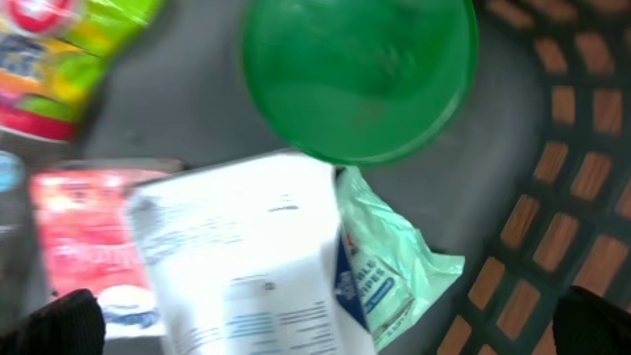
For the spot at (522,68) and the spot at (108,263), which is farther from the camera? the spot at (522,68)
What's the depth to the spot at (55,102)? 16.9 cm
30 cm — is the spot at (505,219) closer than that to the camera? Return a boolean. true
I need to know: is the spot at (208,195) over 34 cm from the camera? Return a boolean. false
Checking: how far is the spot at (76,174) from my camera right now? 17.0 cm
Range to the spot at (147,182)? 16.8 cm
